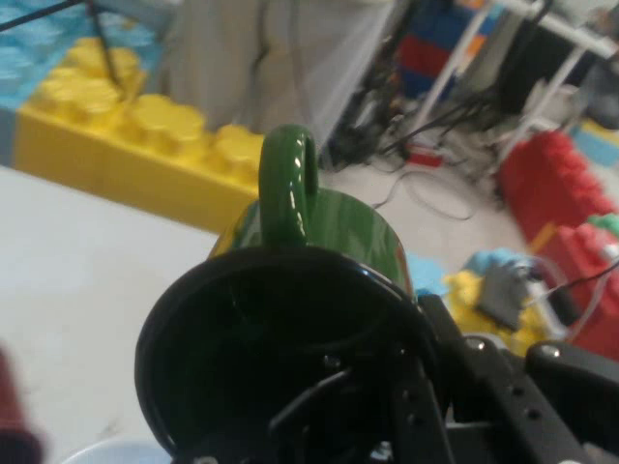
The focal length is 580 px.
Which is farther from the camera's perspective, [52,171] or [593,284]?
[593,284]

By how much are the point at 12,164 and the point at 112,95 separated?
20.7 cm

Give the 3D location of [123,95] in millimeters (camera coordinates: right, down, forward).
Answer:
(-344, -251, 1081)

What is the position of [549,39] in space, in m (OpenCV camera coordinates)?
(1.031, -0.832, 2.551)

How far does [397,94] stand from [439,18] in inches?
32.24

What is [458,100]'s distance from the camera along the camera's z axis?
10.402 ft

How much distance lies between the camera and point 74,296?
615 mm

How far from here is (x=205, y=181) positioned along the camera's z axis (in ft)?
3.392

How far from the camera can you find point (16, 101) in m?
0.961

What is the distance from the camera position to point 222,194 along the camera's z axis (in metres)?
1.053

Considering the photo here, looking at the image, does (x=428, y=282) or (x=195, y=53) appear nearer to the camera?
(x=195, y=53)

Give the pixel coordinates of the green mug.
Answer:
(290, 318)

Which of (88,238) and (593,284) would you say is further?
(593,284)

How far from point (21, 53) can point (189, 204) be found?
1.247ft

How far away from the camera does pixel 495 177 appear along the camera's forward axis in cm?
295.4

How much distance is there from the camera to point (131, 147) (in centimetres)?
99.9

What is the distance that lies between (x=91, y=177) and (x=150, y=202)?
107mm

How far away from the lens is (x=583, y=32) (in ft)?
7.443
